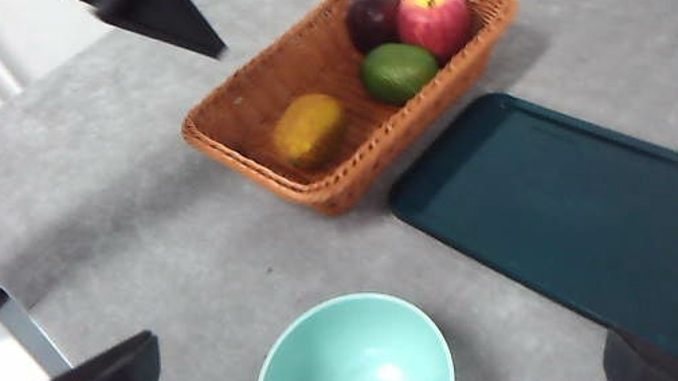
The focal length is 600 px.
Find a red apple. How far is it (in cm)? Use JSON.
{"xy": [437, 18], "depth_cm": 54.0}
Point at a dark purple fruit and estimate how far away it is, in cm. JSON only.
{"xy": [371, 18], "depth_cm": 58.0}
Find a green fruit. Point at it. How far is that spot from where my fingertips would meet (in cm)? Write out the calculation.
Where the fingertips would meet: at (386, 348), depth ≈ 12.3 cm
Green fruit: at (398, 71), depth ≈ 53.3 cm
Ahead = object depth − fingertip depth = 53.3 − 12.3 = 41.0 cm
Right of the fingertips ≈ 1.4 cm
Down from the fingertips ≈ -14.6 cm
Straight-line distance = √(ahead² + right² + down²) = √(41.0² + 1.4² + (-14.6)²) = 43.5 cm
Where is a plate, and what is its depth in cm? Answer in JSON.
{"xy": [592, 218], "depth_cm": 45.6}
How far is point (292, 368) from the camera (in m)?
0.407
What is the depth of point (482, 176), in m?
0.506
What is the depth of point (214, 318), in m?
0.478
